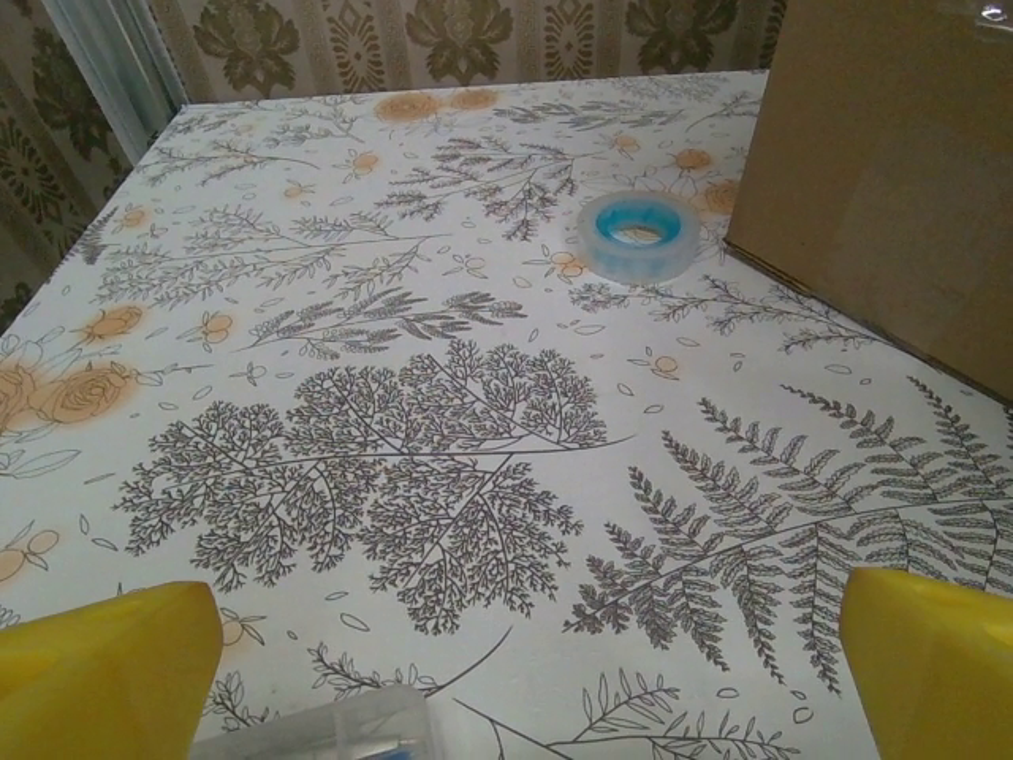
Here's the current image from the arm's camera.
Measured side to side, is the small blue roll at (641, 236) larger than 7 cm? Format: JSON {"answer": false}
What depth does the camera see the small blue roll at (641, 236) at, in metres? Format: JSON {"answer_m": 0.262}
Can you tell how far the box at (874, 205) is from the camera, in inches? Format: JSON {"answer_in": 7.8}
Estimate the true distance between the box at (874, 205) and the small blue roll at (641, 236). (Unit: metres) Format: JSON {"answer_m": 0.090}
